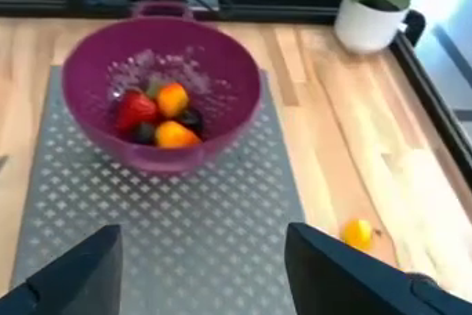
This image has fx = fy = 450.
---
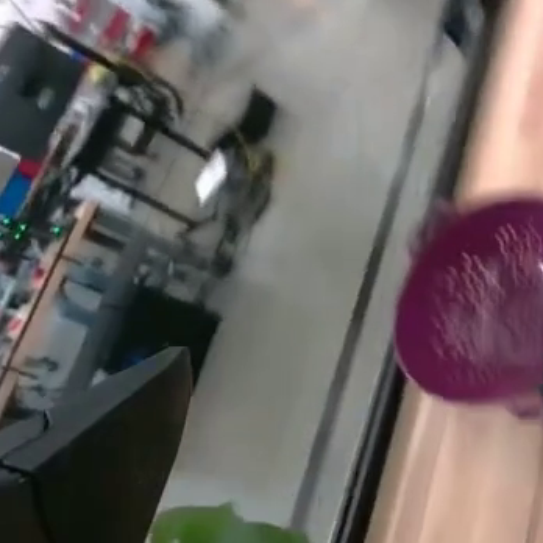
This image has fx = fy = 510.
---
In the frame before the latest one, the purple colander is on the left.
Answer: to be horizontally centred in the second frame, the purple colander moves left.
